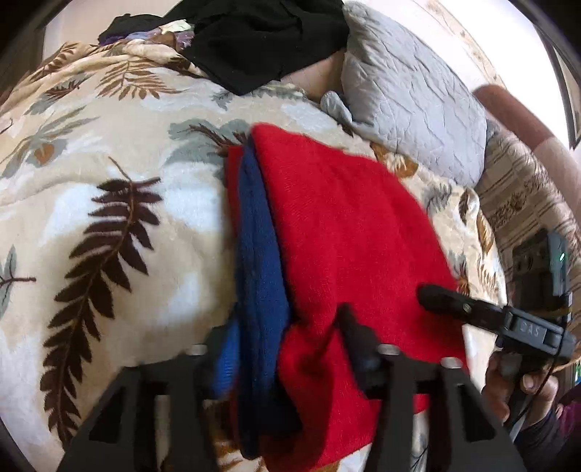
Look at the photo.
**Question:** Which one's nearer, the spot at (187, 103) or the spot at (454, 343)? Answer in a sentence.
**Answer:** From the camera's viewpoint, the closer of the spot at (187, 103) and the spot at (454, 343) is the spot at (454, 343).

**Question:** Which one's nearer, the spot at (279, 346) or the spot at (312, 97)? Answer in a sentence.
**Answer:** From the camera's viewpoint, the closer of the spot at (279, 346) and the spot at (312, 97) is the spot at (279, 346).

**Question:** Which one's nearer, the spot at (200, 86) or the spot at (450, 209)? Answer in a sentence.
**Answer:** From the camera's viewpoint, the closer of the spot at (200, 86) and the spot at (450, 209) is the spot at (200, 86).

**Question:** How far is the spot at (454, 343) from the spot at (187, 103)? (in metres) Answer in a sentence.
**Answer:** The actual distance between the spot at (454, 343) and the spot at (187, 103) is close to 0.380 m.

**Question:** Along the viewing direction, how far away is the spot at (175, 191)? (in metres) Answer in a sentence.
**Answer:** The distance from the camera to the spot at (175, 191) comes out to 0.146 m.

